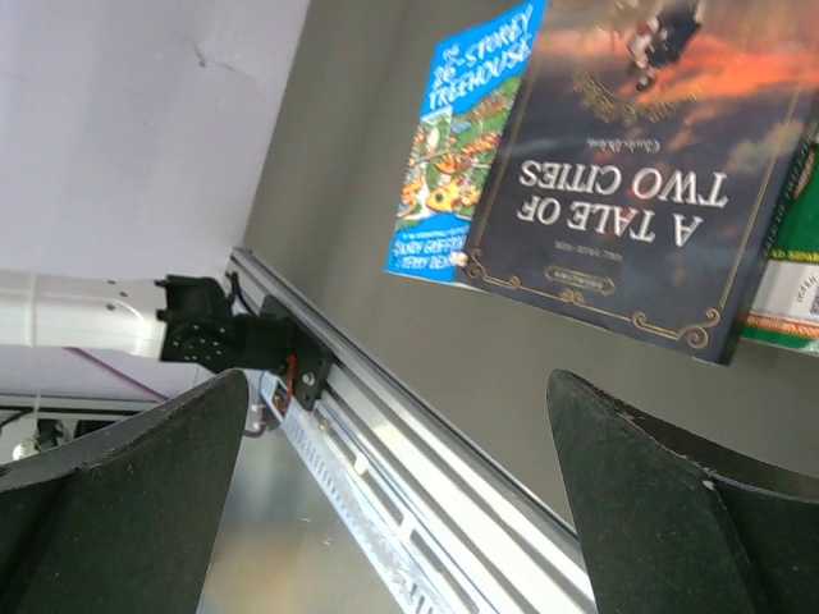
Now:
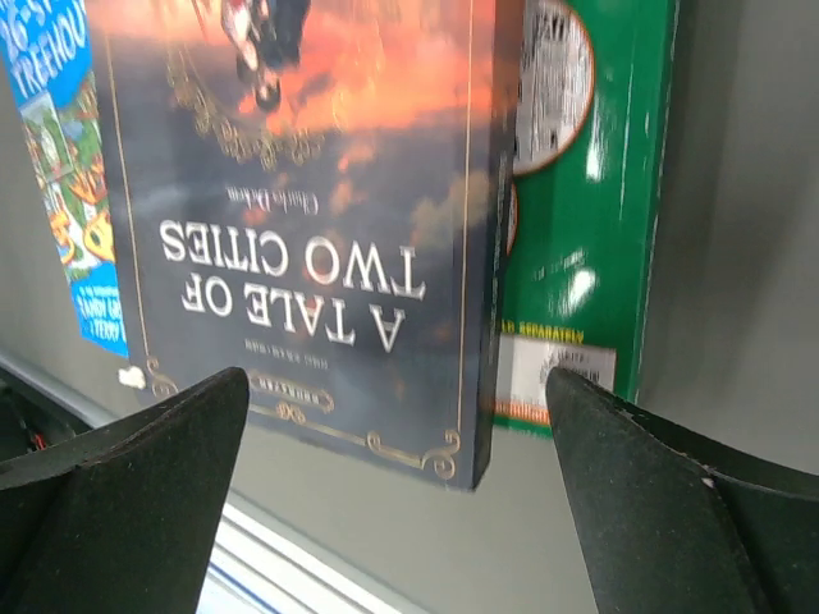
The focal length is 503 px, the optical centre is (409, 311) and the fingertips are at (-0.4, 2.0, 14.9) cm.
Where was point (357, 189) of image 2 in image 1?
[694, 136]
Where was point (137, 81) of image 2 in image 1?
[550, 77]
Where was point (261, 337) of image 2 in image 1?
[572, 238]
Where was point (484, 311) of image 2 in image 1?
[771, 218]
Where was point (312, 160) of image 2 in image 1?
[666, 118]
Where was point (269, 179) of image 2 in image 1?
[625, 132]
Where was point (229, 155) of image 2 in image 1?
[600, 118]
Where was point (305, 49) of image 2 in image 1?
[685, 55]
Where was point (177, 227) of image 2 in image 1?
[537, 164]
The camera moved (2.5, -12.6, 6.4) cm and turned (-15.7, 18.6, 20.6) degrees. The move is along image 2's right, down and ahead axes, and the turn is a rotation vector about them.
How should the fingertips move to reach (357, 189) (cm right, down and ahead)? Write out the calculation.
Same point in image 1: (694, 136)
Lens distortion: small
Corrected for the turn = (694, 136) rotated by (15.7, -18.6, -20.6) degrees = (431, -78)
Parallax in y = -78 − 189 = -267 px
Pixels from centre = -78 − 311 = -389 px
Depth = (focal length × move down − pixels from centre × move ahead) ÷ parallax = (503 × (-12.6) − (-389) × 6.4) ÷ (-267) = (-6337.8 − (-2489.6)) ÷ (-267) = -3848.2 ÷ (-267) = 14.4 cm
Right of the camera = (x − centre x) × depth ÷ focal length = (357 − 409) × 14.4 ÷ 503 = -1.5 cm
Down from the camera = (y − centre y) × depth ÷ focal length = (189 − 311) × 14.4 ÷ 503 = -3.5 cm
From the fingertips = (right, down, depth) − fingertips = (-1.5, -3.5, 14.4) − (-0.4, 2.0, 14.9) = (-1.1, -5.5, -0.5) cm
Between the fingers? no
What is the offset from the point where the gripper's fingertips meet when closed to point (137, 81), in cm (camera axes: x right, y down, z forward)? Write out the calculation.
Same point in image 1: (550, 77)
Lens distortion: small
Corrected for the turn = (550, 77) rotated by (15.7, -18.6, -20.6) degrees = (261, -127)
Parallax in y = -127 − 81 = -208 px
Pixels from centre = -127 − 311 = -438 px
Depth = (focal length × move down − pixels from centre × move ahead) ÷ parallax = (503 × (-12.6) − (-438) × 6.4) ÷ (-208) = (-6337.8 − (-2803.2)) ÷ (-208) = -3534.6 ÷ (-208) = 17.0 cm
Right of the camera ≈ -9.3 cm
Down from the camera ≈ -7.9 cm
From the fingertips = (right, down, depth) − fingertips = (-9.3, -7.9, 17.0) − (-0.4, 2.0, 14.9) = (-8.9, -9.9, 2.1) cm
Between the fingers? no
